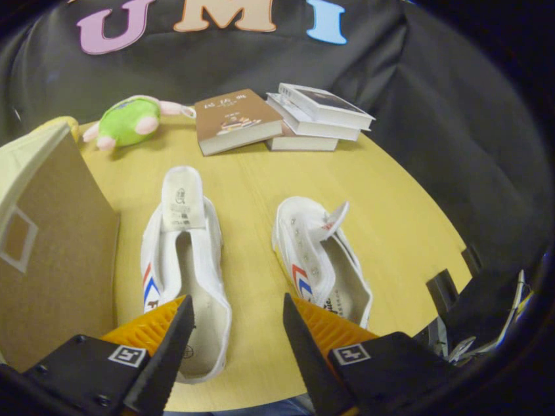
**Question:** pixel 272,109 or pixel 134,333 nearer to camera
A: pixel 272,109
B: pixel 134,333
**Answer:** B

**Question:** Need depth of pixel 399,270 from the camera.
A: 0.152 meters
B: 0.080 meters
C: 0.291 meters
**Answer:** C

**Question:** Next, the distance between pixel 202,240 and pixel 234,193.
A: 0.572 meters
B: 0.159 meters
C: 0.301 meters
**Answer:** B

**Question:** What's the depth of pixel 234,193 in this frame?
A: 0.609 meters
B: 0.332 meters
C: 0.182 meters
**Answer:** B

**Question:** What is the distance between pixel 117,307 and pixel 272,109, measured point to point?
A: 0.487 meters
B: 0.227 meters
**Answer:** A

**Question:** how far away is pixel 202,240 from the camera in this shot
A: 0.119 meters
B: 0.186 meters
C: 0.289 meters
**Answer:** B

**Question:** Pixel 134,333 is how far from pixel 399,270?
A: 0.348 meters
B: 0.199 meters
**Answer:** A

